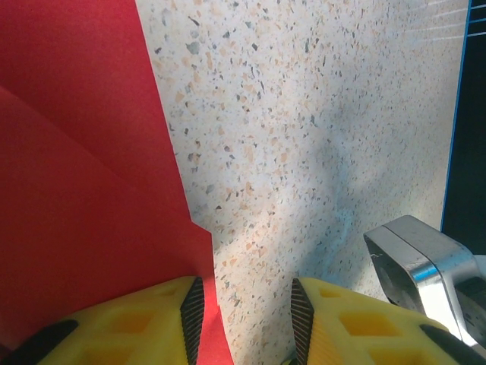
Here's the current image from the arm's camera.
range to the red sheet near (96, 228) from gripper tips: 4.9 cm
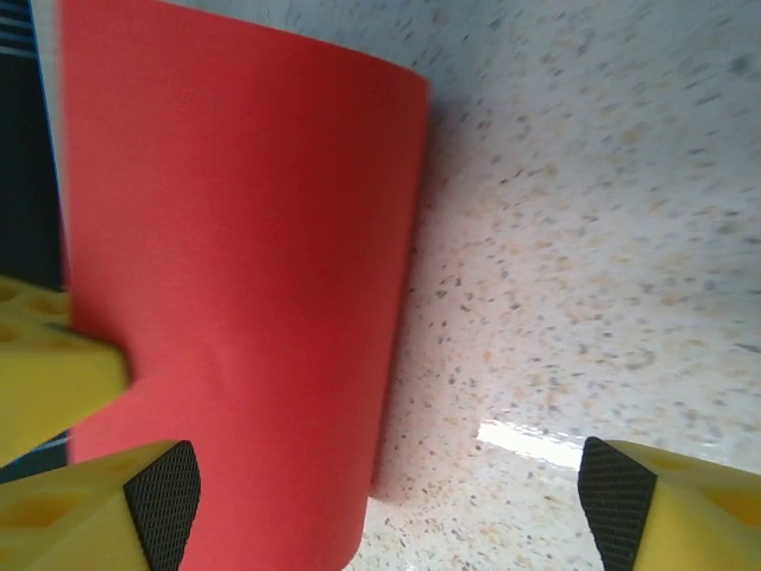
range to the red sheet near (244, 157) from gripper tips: 8.0 cm
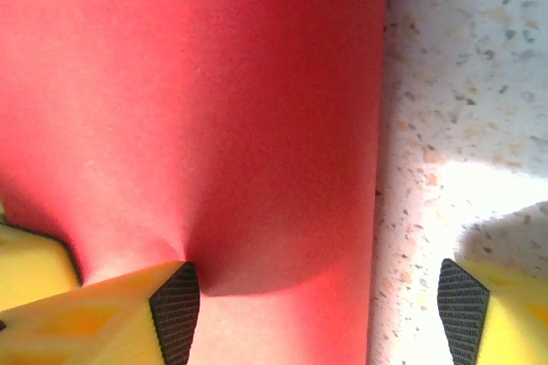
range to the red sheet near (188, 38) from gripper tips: 6.2 cm
